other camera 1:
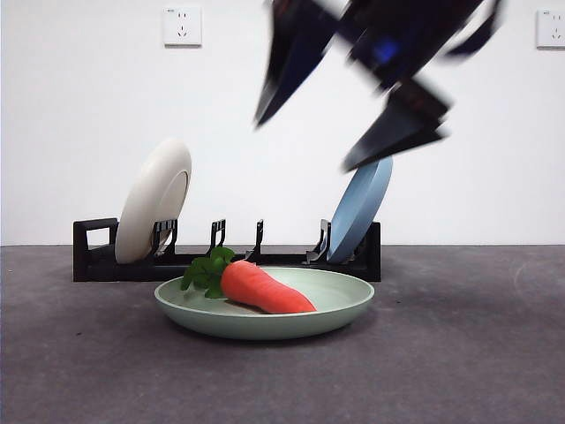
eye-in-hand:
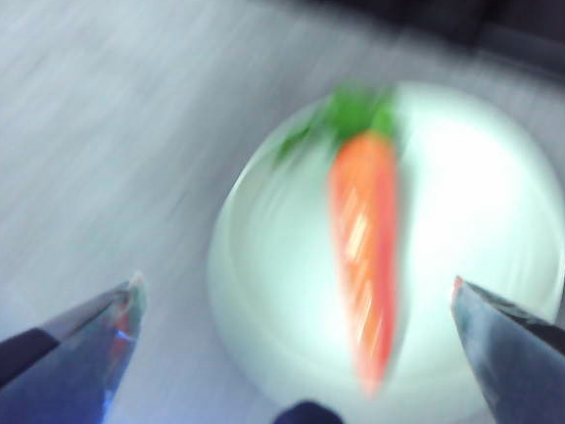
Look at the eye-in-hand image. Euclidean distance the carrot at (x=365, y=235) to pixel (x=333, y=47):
175 mm
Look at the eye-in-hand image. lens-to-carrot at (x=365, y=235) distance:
243 mm
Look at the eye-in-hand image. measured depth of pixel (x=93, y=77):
418 mm
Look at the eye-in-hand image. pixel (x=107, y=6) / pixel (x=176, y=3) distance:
84 mm
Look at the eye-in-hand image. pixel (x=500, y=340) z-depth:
86 mm
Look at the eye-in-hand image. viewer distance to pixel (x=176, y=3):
422 mm
